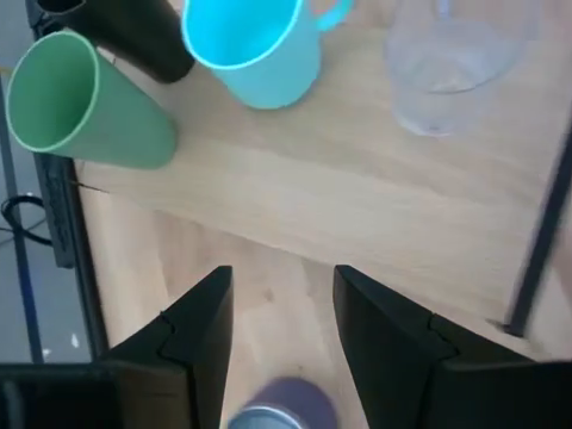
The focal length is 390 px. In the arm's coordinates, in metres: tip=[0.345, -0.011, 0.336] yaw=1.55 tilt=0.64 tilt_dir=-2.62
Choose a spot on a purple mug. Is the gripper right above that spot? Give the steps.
Purple mug: at (271, 403)
Spot straight below the gripper: (357, 290)
Offset right in the image ≈ -0.094 m
Offset up in the image ≈ -0.106 m
Image right, in the arm's axes = (cos(yaw), sin(yaw)) = (cos(1.55), sin(1.55)) = (0.021, 1.000)
Image up, in the arm's axes = (-sin(yaw), cos(yaw)) = (-1.000, 0.021)
Move = offset right * image right + offset up * image up = -0.094 * (0.021, 1.000) + (-0.106) * (-1.000, 0.021) = (0.104, -0.096) m
New position = tip + move = (0.345, -0.011) + (0.104, -0.096) = (0.449, -0.107) m
Length of the move = sqrt(0.104^2 + (-0.096)^2) = 0.142 m
Lined up (within 0.02 m)? 0.142 >= 0.02, so no
